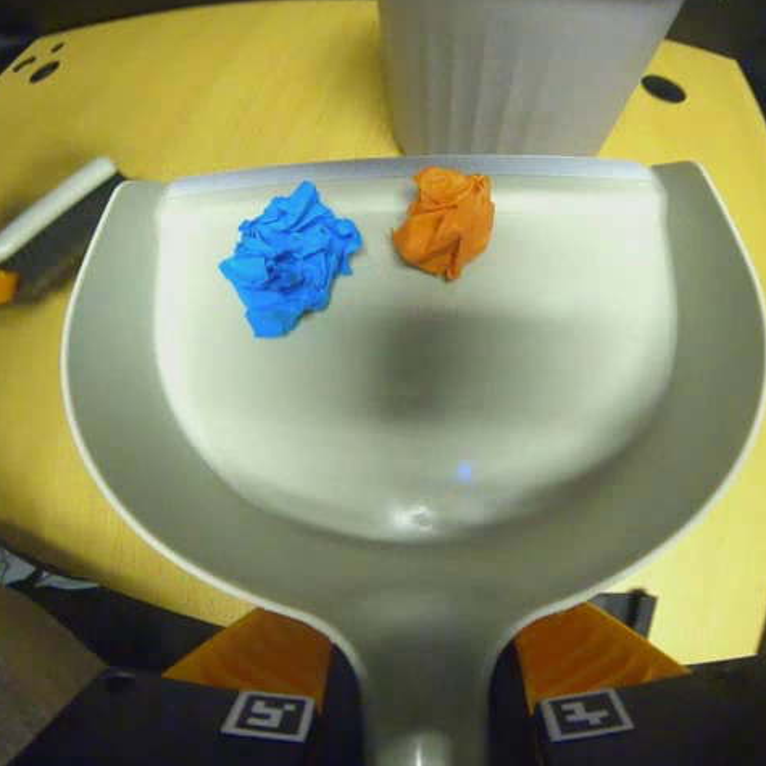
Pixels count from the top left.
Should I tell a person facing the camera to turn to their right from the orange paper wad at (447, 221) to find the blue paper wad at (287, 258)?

Yes

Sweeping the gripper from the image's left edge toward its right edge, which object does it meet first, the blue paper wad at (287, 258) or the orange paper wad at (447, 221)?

The blue paper wad

